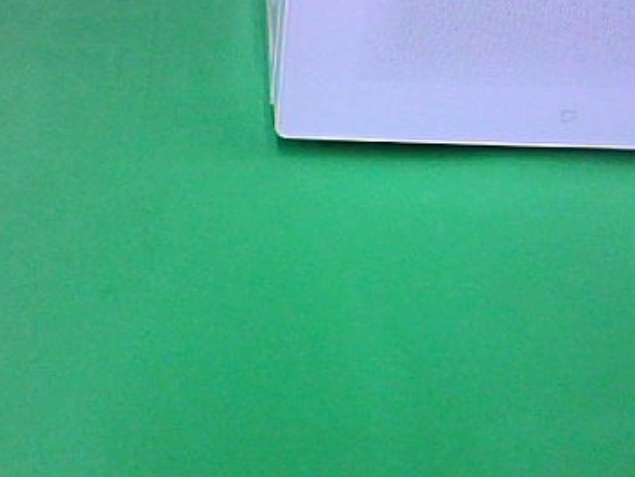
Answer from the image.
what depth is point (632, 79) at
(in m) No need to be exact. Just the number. 0.52
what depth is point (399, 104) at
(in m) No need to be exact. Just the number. 0.53
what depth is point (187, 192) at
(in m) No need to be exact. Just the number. 0.53
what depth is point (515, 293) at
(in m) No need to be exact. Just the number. 0.49
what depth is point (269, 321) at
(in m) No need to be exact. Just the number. 0.46
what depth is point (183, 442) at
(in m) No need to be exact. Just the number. 0.41
